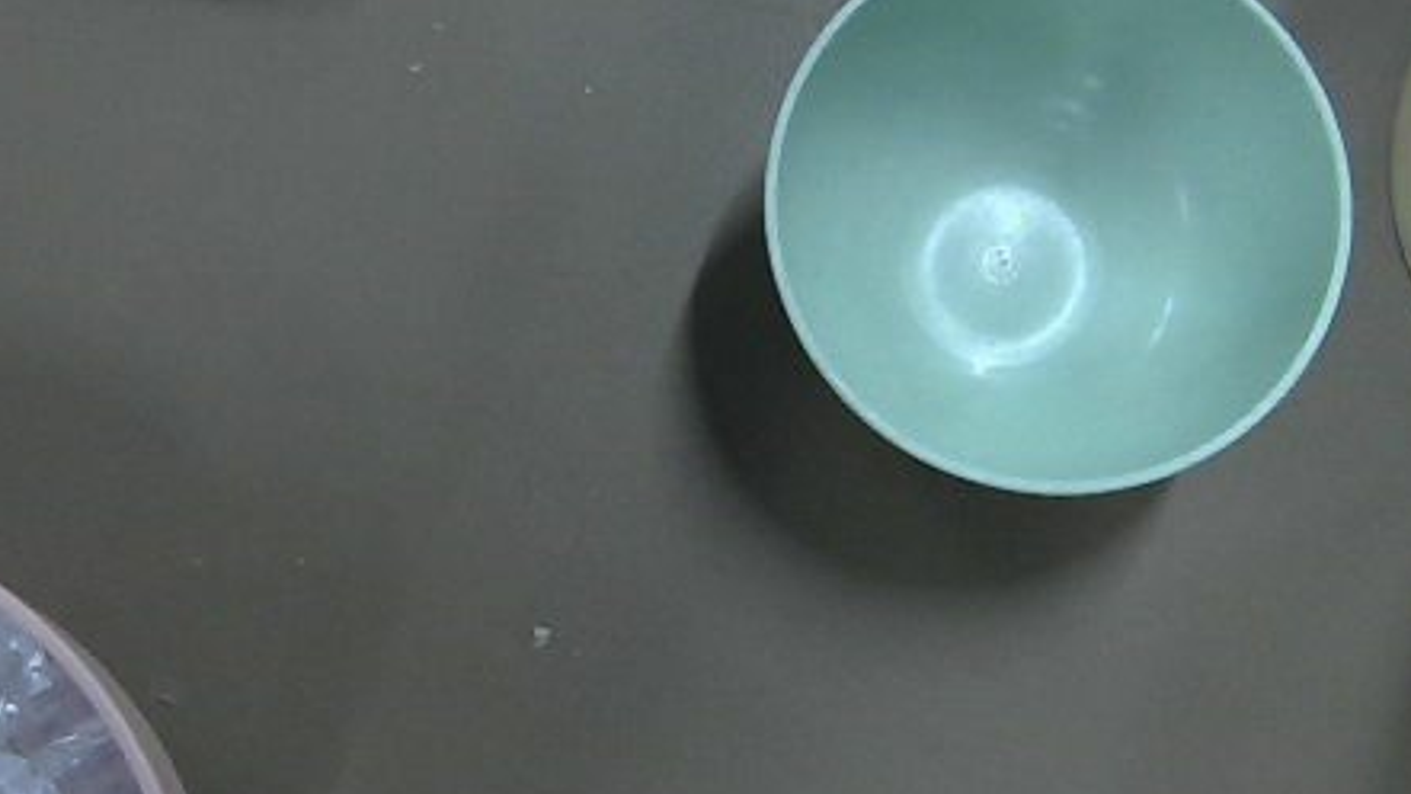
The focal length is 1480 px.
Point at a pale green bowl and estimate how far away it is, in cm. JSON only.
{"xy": [1060, 209], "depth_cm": 38.6}
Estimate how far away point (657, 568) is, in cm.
38.9
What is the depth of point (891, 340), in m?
0.377
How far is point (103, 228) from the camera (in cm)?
39.7
